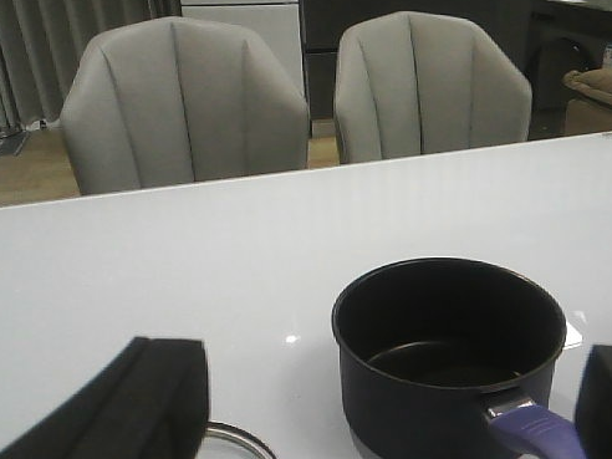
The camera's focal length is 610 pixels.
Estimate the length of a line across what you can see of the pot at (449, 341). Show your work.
Real size ≈ 14.2 cm
Opposite edges: (354, 432), (550, 387)
Size in the image = √((550 − 354)² + (432 − 387)²) = 201 px
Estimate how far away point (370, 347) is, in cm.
52.3
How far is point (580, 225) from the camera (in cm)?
78.3
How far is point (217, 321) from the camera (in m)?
0.59
